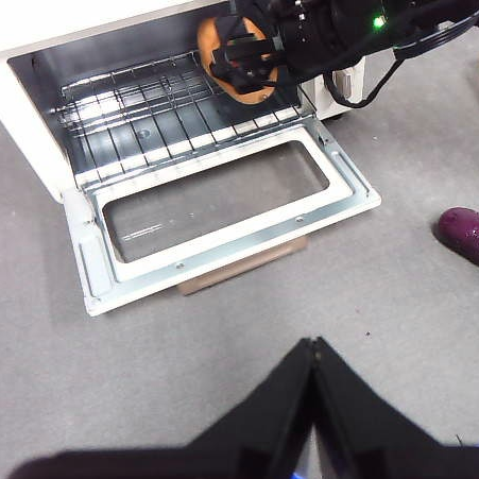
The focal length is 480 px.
[request] A graduated filter darkens the photo progressively toward its top edge. Which of the wooden block located at (242,269) or the potato gets darkened more?
[reply] The potato.
[request] From the wrist camera's view, on which side of the gripper, right or left, could another object sit without sharing the potato's side?
[reply] Right.
[request] Which edge of the image, right or left, is the potato closer to than the gripper is?
[reply] Left.
